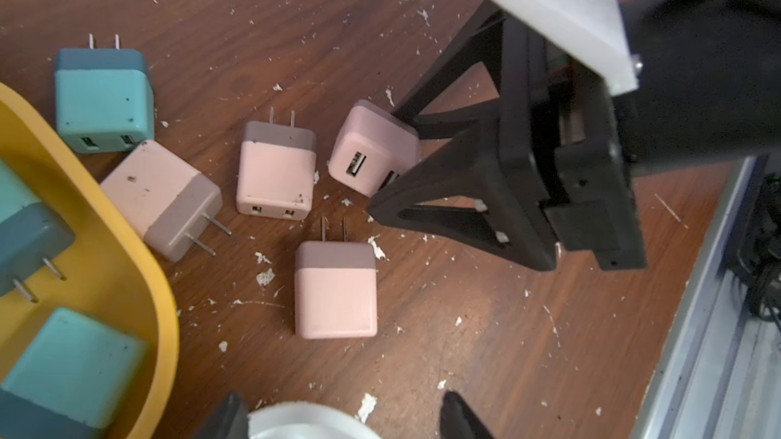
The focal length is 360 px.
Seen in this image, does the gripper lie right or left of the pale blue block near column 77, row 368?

right

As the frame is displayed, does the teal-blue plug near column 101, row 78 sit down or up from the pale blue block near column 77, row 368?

up

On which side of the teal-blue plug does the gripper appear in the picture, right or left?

right

